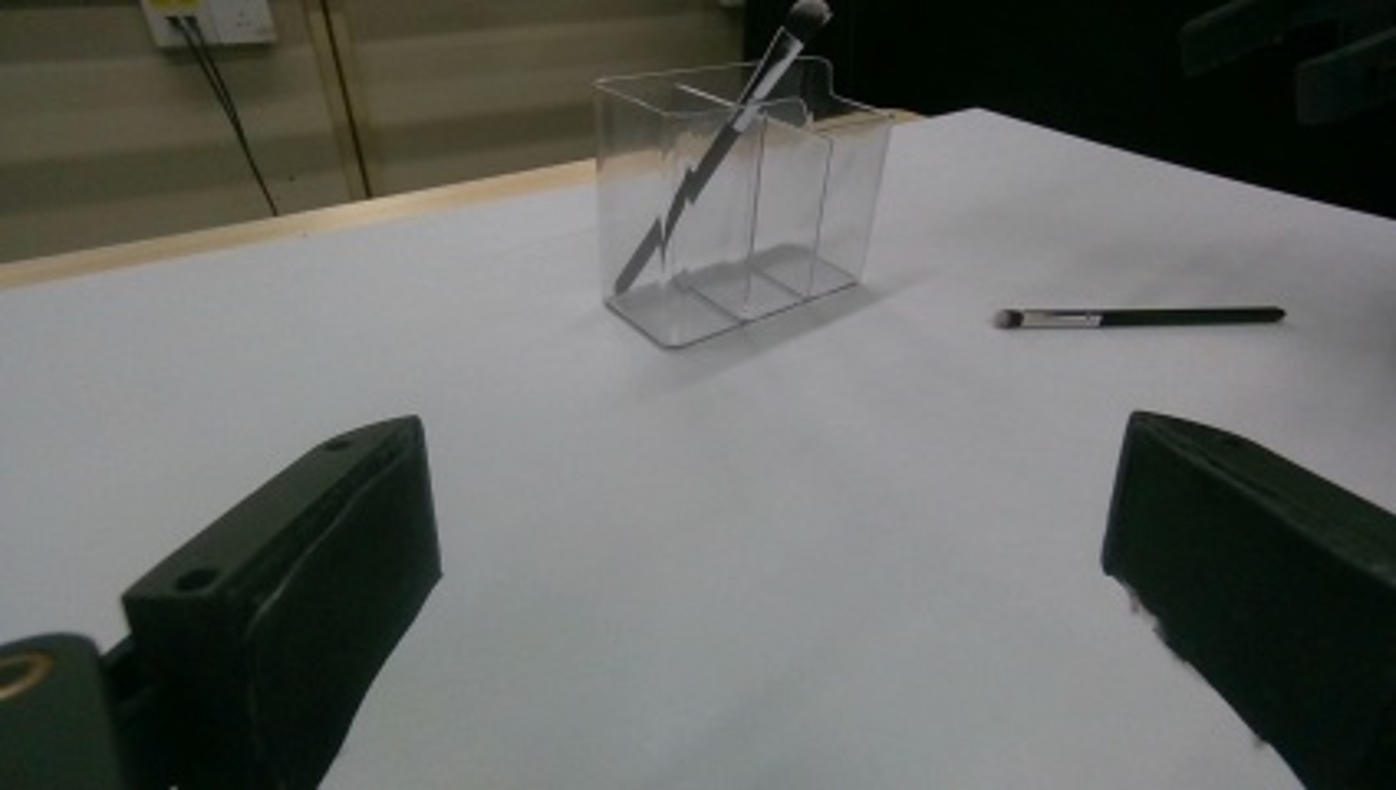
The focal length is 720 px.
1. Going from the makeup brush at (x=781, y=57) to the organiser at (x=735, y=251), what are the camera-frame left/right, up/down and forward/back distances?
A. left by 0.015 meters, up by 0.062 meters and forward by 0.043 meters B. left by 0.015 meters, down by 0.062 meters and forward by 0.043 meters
B.
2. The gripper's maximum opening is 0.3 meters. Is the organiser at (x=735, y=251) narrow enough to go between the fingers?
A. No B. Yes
B.
